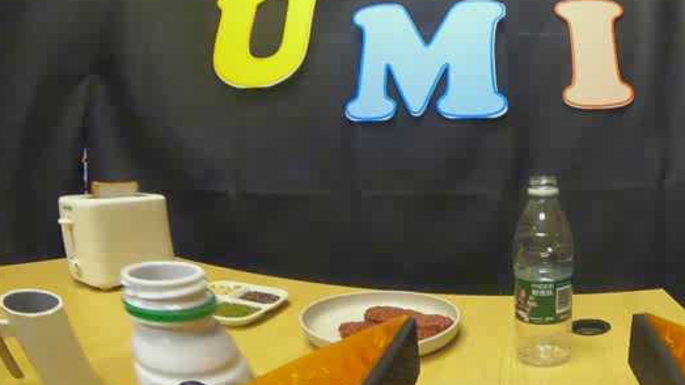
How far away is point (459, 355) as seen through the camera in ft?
1.412

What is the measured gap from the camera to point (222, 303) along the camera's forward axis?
1.927ft

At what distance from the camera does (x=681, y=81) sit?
621mm

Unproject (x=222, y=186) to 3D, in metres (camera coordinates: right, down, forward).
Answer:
(-0.294, -0.010, 1.003)

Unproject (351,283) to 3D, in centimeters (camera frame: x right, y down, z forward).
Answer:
(0.9, 21.8, 90.4)

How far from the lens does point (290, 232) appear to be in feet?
3.105

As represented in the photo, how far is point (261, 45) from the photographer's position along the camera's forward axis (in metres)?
0.958

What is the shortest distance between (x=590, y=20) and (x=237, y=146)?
838 millimetres

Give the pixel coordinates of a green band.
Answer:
(170,316)

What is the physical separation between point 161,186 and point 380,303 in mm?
759

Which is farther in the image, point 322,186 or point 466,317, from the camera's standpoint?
point 322,186

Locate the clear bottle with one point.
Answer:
[544,271]

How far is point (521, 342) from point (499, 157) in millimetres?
494

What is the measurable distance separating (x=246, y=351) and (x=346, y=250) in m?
0.472

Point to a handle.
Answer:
(0,345)

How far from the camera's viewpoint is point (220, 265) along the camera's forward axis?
1.021 meters

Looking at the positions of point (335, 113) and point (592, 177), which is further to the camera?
point (335, 113)

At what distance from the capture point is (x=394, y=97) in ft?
2.795

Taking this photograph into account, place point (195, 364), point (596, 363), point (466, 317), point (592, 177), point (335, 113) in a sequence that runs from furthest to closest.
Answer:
point (335, 113), point (592, 177), point (466, 317), point (596, 363), point (195, 364)

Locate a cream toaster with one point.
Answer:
[113,233]

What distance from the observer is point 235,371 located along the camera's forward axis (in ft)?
0.513

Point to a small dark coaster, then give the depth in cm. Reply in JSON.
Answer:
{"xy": [591, 328], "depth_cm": 44.0}
